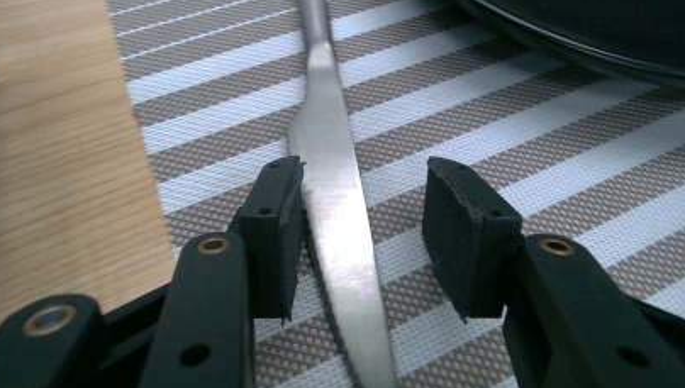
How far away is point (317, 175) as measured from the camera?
104mm

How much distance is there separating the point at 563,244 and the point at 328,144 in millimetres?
69

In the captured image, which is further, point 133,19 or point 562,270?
point 133,19

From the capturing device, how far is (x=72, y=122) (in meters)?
0.123

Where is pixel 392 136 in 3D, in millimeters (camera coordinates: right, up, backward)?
(17, 19, -124)

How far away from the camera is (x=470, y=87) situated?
0.133 m

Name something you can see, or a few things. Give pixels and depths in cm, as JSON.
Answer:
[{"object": "striped placemat", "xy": [490, 117], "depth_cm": 12.8}, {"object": "silver knife", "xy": [334, 160], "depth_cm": 10.9}]

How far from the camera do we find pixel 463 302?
7.7 cm

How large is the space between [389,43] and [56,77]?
0.123 m

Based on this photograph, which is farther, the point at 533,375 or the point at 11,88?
the point at 11,88

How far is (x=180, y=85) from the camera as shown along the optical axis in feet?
0.429

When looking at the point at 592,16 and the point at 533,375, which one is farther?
the point at 592,16

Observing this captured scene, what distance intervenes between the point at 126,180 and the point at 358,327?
0.084 metres

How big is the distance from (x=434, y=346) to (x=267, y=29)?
0.126 meters

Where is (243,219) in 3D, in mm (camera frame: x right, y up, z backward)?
(-19, -5, -72)

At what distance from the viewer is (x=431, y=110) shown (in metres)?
0.129

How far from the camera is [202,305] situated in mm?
55

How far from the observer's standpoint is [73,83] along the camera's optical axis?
0.130 metres
